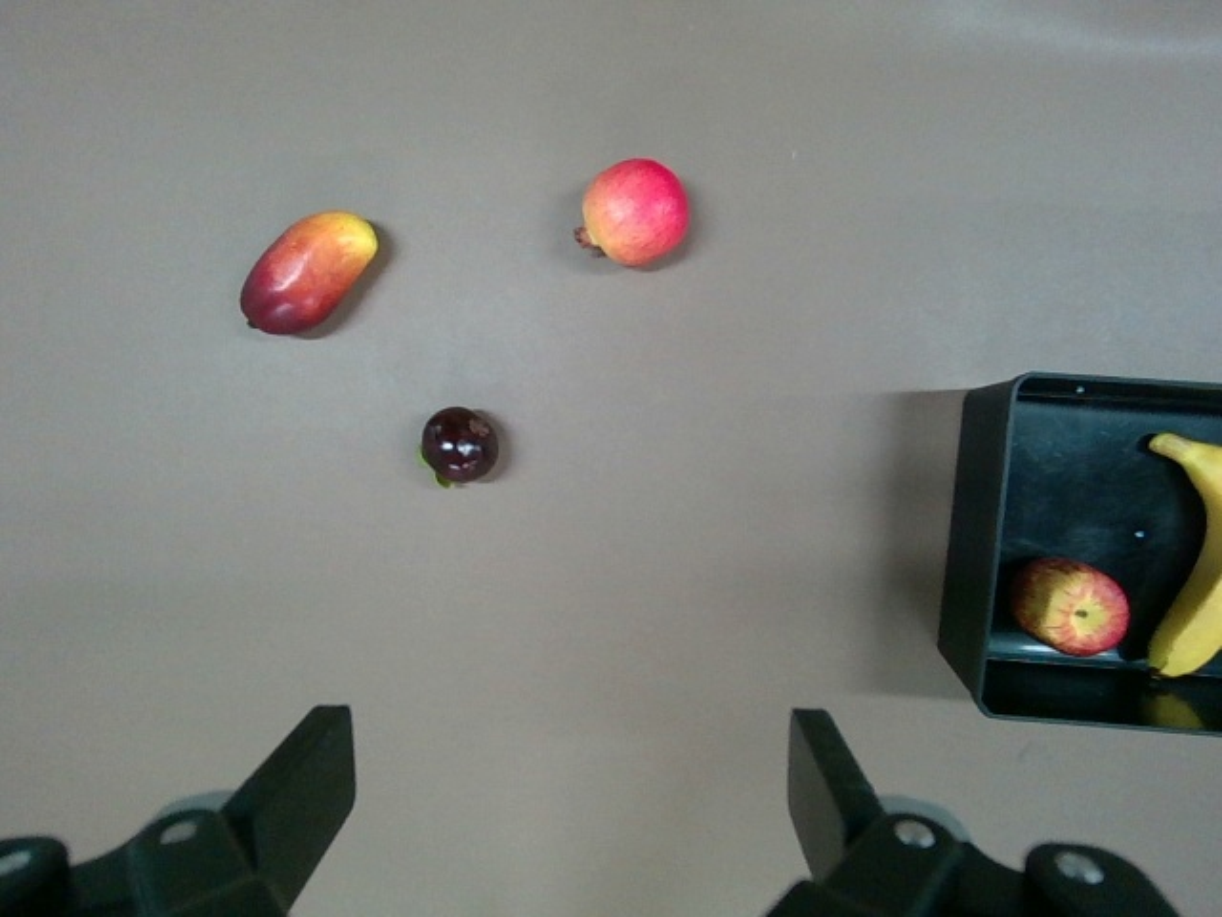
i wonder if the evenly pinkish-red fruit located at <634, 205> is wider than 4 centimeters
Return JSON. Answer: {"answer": true}
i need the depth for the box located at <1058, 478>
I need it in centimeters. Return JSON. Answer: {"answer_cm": 59.5}
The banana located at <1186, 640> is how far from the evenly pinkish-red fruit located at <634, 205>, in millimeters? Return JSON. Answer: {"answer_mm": 537}
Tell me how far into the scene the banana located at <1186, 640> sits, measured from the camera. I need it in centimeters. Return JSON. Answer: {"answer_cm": 56.9}
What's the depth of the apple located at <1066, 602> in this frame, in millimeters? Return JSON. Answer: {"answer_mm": 537}
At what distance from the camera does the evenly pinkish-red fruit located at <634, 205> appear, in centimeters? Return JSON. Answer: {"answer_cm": 52.6}
